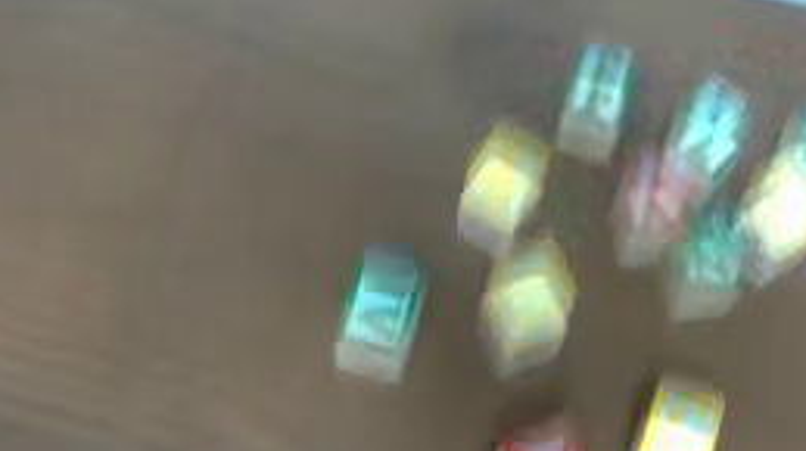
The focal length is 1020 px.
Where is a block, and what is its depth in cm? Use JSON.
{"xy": [384, 300], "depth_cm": 44.2}
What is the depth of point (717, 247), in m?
0.47
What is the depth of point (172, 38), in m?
0.53
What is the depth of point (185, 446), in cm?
43.0
